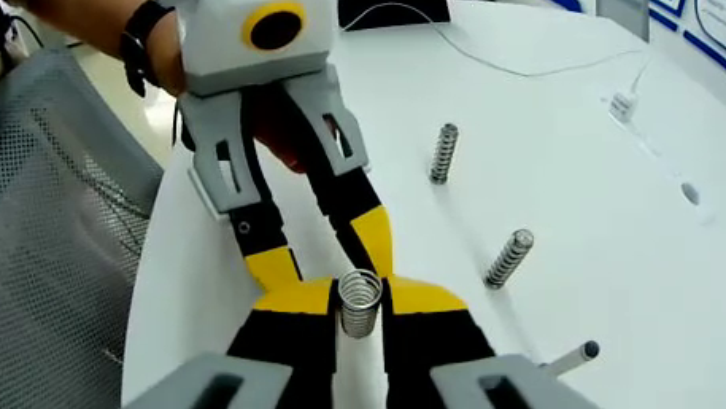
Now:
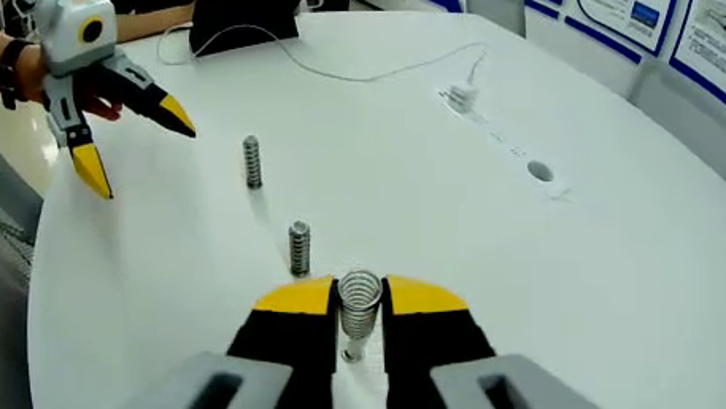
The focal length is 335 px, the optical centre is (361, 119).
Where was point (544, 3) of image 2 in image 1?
[664, 14]
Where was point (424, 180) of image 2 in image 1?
[602, 191]
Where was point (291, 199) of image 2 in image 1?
[479, 200]
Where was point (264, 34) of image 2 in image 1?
[418, 15]
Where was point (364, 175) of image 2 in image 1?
[548, 180]
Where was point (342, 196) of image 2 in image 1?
[530, 201]
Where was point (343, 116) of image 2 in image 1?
[517, 112]
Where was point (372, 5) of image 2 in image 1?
out of view
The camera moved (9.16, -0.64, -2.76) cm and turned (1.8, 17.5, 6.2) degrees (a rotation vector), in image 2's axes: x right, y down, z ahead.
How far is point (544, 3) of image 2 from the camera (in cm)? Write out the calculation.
In image 1: (664, 14)
Lens distortion: too large to triangulate
Estimated depth: about 195.7 cm
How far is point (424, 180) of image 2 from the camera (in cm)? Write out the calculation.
In image 1: (602, 191)
Lens distortion: too large to triangulate
Estimated depth: about 36.5 cm
